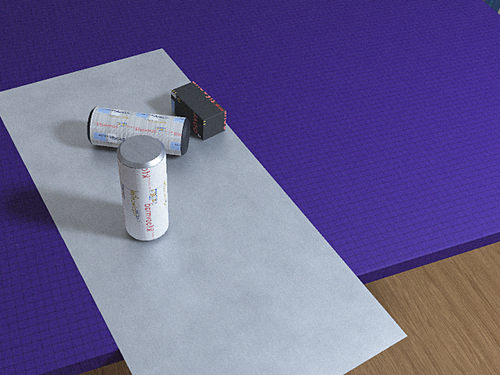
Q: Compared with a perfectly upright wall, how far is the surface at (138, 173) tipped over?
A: 0 deg
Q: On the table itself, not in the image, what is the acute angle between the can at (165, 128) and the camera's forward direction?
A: 89 deg
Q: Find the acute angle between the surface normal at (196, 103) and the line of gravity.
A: 0 deg
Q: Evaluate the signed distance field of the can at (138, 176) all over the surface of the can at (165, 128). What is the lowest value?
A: 9 centimeters
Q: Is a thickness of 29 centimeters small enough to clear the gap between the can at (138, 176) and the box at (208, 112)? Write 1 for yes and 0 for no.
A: 0
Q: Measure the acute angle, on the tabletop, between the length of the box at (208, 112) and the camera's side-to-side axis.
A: 52 deg
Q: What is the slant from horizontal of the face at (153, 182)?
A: 90 deg
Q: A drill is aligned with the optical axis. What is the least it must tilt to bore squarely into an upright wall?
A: 47 deg
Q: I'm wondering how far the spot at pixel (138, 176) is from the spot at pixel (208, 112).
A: 23 centimeters
